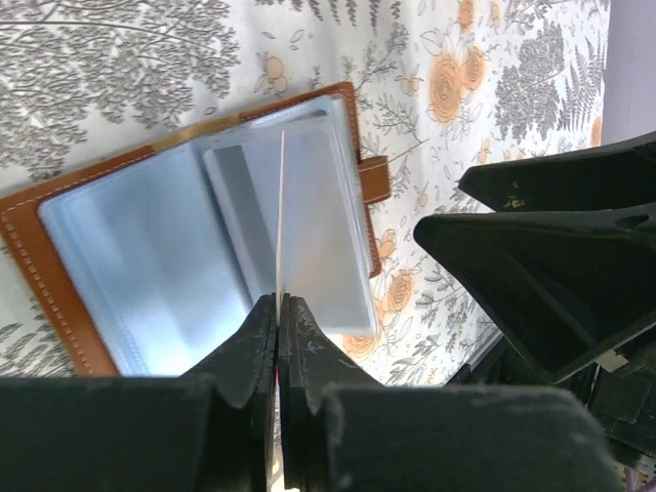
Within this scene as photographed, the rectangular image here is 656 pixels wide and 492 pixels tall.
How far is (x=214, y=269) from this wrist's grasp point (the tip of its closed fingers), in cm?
5.8

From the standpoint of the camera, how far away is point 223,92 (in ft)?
0.606

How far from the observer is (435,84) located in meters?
0.300

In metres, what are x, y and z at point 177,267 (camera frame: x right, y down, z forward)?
(-0.063, 0.009, 0.181)

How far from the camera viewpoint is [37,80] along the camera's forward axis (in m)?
0.134

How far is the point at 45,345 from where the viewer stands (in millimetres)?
146

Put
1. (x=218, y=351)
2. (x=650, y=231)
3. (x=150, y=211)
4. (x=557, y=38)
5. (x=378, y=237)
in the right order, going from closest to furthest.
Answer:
1. (x=218, y=351)
2. (x=650, y=231)
3. (x=150, y=211)
4. (x=378, y=237)
5. (x=557, y=38)

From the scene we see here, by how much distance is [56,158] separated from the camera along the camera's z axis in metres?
0.141

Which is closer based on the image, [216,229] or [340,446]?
[340,446]

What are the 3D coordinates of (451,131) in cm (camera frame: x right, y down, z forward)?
(8.8, -8.2, 32.6)

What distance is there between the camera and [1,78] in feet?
0.416

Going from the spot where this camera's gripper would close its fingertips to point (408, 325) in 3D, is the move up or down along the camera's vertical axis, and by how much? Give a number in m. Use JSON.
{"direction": "down", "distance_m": 0.037}

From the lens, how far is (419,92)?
289mm

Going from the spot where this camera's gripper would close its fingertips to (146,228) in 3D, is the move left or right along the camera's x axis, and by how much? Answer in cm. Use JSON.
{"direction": "left", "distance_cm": 5.6}

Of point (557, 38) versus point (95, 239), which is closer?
point (95, 239)

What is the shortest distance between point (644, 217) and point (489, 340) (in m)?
0.313

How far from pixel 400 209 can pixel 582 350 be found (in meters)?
0.148

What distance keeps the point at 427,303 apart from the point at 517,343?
0.159 m

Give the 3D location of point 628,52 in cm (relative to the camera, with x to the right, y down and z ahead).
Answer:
(35.4, -22.9, 55.3)

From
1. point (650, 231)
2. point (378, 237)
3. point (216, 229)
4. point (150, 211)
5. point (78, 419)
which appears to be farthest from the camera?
point (378, 237)

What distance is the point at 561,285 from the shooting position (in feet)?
0.549

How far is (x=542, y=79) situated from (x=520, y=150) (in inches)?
2.93

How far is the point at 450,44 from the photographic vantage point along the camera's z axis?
1.005 ft

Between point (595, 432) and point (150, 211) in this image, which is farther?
point (150, 211)

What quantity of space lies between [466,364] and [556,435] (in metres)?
0.403

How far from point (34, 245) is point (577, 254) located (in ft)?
0.607

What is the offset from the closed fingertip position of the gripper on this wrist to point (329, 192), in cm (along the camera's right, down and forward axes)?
(1.6, -4.2, 3.5)
